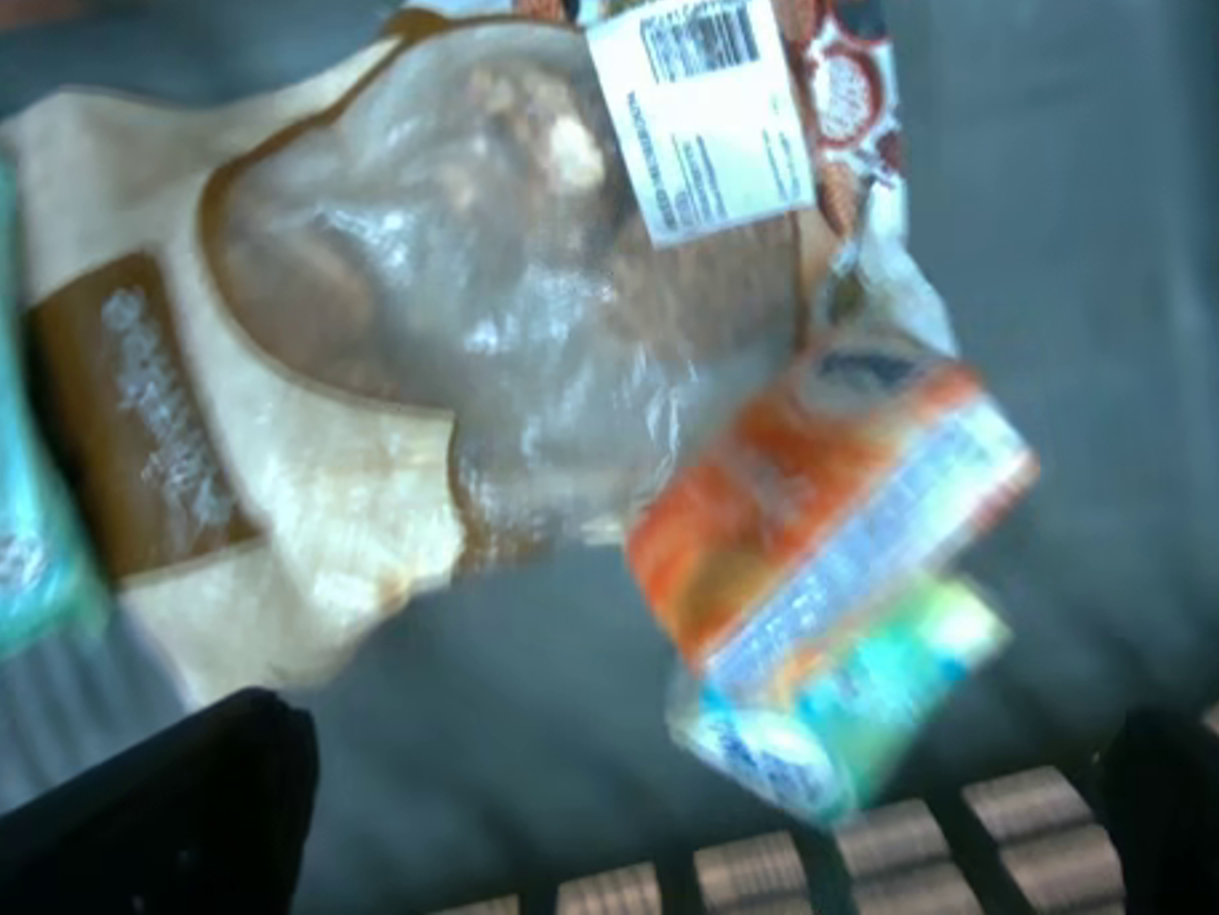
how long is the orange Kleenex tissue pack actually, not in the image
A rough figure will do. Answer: Somewhere around 71 mm.
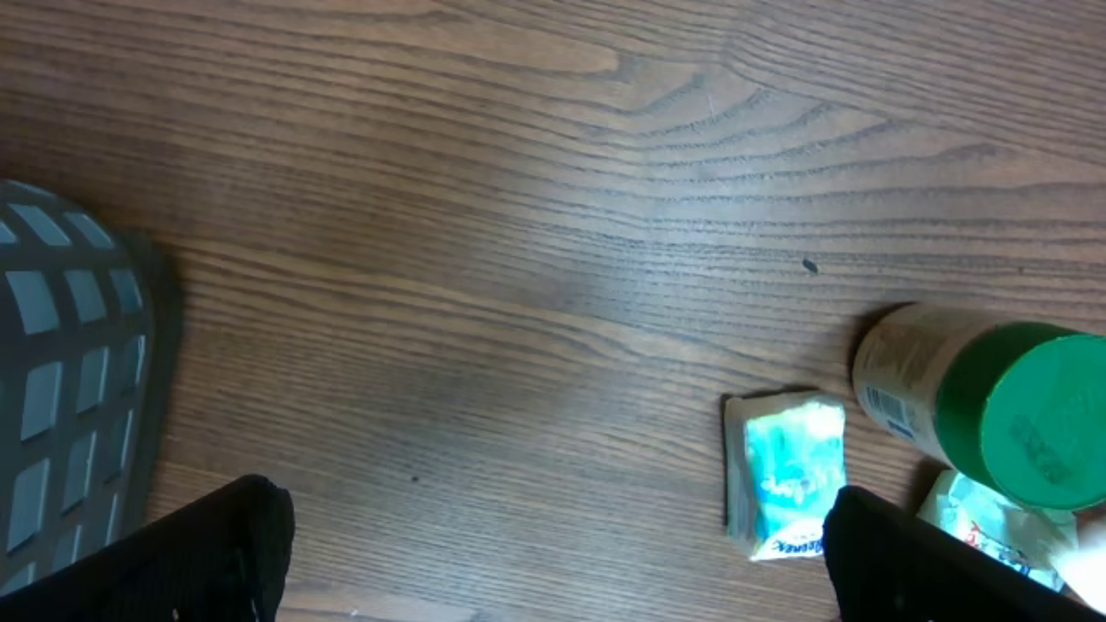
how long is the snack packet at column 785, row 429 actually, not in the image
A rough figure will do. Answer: Somewhere around 75 mm.
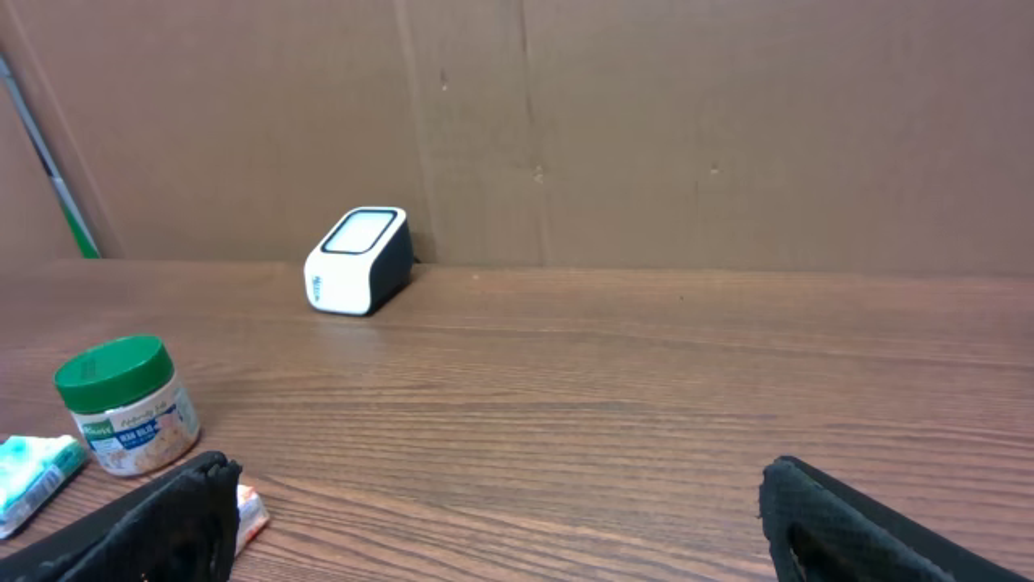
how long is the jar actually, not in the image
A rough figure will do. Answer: Somewhere around 97 mm.
